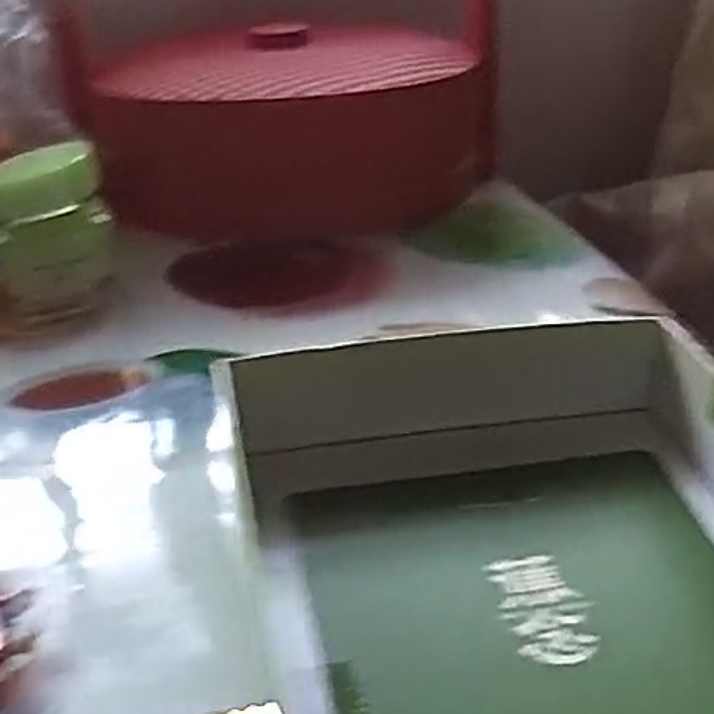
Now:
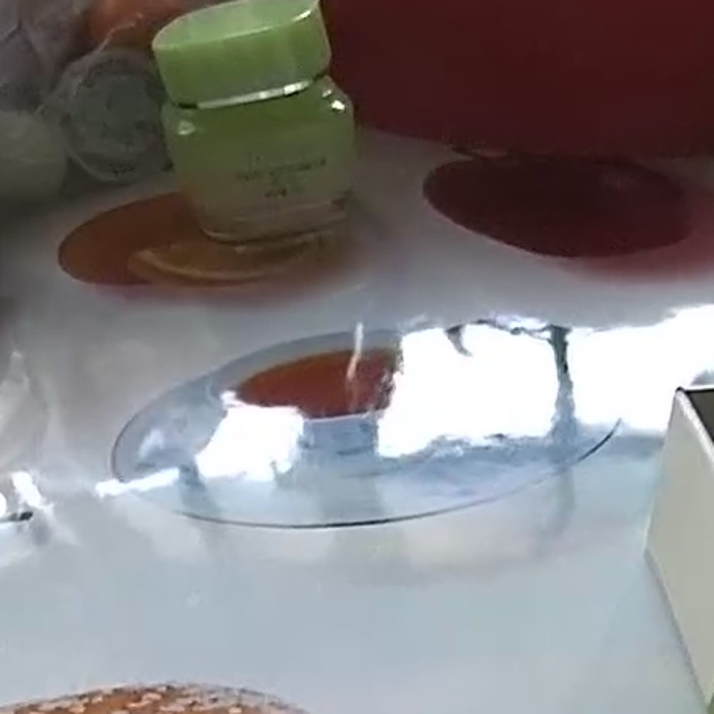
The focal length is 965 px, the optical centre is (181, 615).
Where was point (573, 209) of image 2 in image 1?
[267, 278]
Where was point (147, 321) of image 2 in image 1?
out of view
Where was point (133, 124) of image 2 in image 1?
out of view
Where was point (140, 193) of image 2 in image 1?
out of view
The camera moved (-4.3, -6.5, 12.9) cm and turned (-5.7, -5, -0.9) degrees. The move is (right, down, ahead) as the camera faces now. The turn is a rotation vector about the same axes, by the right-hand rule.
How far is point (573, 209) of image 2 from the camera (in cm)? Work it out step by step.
In image 1: (267, 278)
Lens distortion: too large to triangulate
Depth ≈ 25.2 cm
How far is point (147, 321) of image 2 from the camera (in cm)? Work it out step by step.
In image 1: out of view, so can't triangulate
Depth ≈ 24.3 cm
